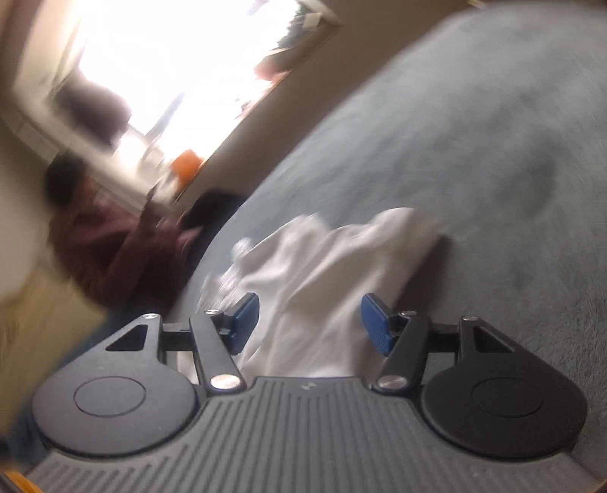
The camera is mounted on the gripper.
The spot at (171, 259) is at a depth of 0.9 metres.
Between the spot at (185, 202) and the spot at (422, 54), the lens is nearest to the spot at (422, 54).
The distance separating the spot at (208, 172) and the spot at (201, 165) is roughly 0.1 metres.
Depth comparison of the spot at (140, 150) and the spot at (208, 172): the farther is the spot at (140, 150).
The depth of the spot at (147, 49) is 1.6 metres.
The depth of the spot at (201, 165) is 1.6 metres.
